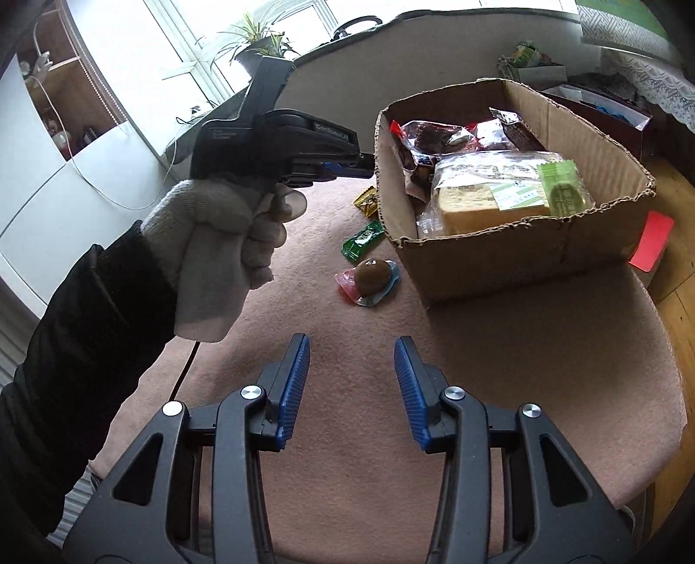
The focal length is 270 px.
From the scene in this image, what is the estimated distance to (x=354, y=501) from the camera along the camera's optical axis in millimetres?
103

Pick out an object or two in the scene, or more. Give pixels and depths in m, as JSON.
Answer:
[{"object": "box", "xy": [513, 260], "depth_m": 0.109}, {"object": "brown sweet", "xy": [372, 276], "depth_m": 0.183}]

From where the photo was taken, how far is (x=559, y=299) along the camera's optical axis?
4.79 inches

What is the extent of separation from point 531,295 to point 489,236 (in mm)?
68

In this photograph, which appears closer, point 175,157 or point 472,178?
point 472,178

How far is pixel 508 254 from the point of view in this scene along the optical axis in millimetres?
106

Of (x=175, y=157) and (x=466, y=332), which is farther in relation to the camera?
(x=175, y=157)

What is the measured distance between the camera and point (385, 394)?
0.456ft

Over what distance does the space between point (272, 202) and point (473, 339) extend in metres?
0.160

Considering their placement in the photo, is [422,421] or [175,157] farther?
[175,157]

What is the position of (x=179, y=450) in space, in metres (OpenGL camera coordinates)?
(-0.044, -0.046, -0.047)

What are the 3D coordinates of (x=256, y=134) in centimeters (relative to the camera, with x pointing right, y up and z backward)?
(-5.8, 8.8, -14.6)

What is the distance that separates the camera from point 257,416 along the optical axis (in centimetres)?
6.8

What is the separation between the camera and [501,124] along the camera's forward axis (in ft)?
0.550

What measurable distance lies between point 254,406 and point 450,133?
0.233 metres

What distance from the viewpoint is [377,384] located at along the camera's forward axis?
14.5 centimetres

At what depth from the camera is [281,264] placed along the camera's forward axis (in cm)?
26.2

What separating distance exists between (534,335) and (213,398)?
0.777 ft
